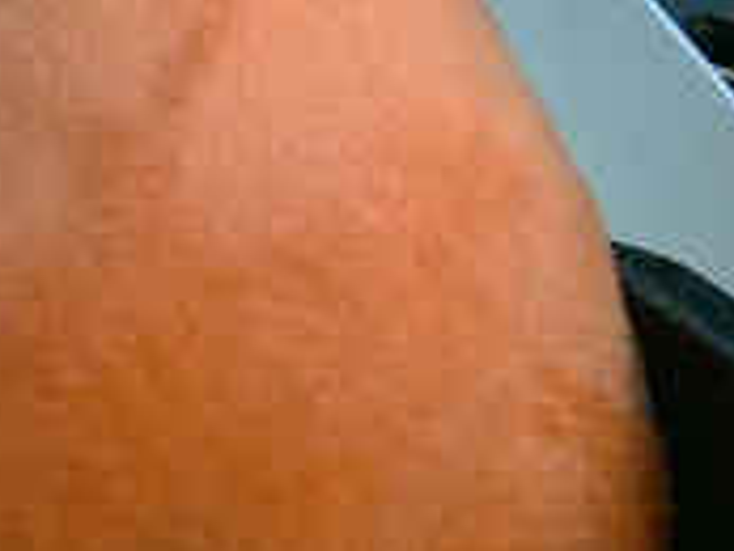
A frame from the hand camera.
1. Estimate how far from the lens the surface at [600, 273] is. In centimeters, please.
Around 7.9 cm
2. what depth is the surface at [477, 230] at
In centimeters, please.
Around 7.0 cm
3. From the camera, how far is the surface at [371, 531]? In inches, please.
Around 2.5 in
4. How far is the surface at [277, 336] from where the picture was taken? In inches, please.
Around 2.4 in
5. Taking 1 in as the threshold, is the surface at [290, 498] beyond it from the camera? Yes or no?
Yes
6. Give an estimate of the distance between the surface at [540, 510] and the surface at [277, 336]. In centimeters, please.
Around 2.2 cm
